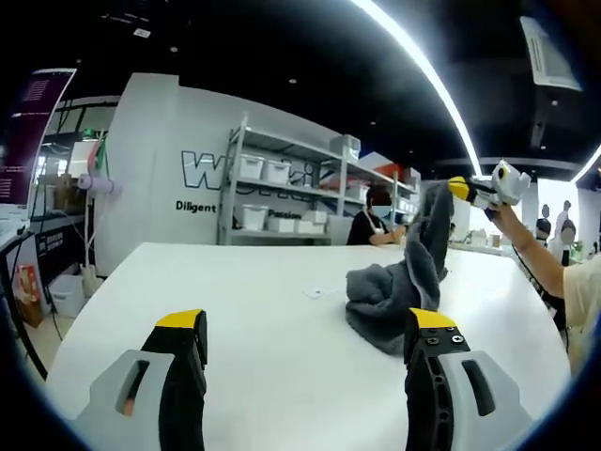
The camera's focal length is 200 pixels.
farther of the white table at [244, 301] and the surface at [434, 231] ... the white table at [244, 301]
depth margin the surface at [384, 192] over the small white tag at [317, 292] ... 118.5 cm
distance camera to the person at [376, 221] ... 166.4 cm
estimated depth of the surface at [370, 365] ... 18.8 cm
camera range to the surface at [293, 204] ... 304.2 cm
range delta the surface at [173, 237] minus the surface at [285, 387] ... 189.5 cm
